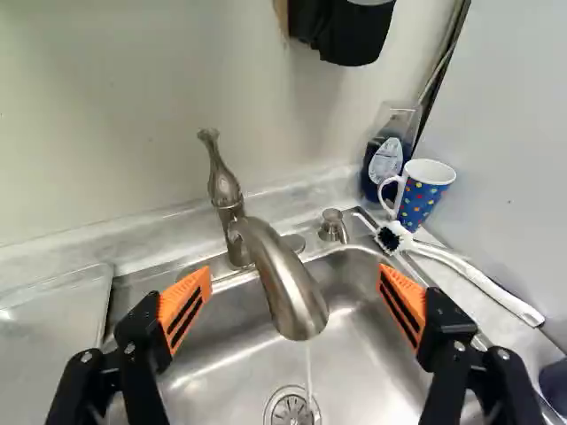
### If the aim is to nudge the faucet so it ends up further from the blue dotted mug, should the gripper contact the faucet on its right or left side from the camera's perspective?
right

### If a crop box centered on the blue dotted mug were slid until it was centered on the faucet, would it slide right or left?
left

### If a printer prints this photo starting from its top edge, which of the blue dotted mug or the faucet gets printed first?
the blue dotted mug

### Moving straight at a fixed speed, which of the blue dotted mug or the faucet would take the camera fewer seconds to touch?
the faucet

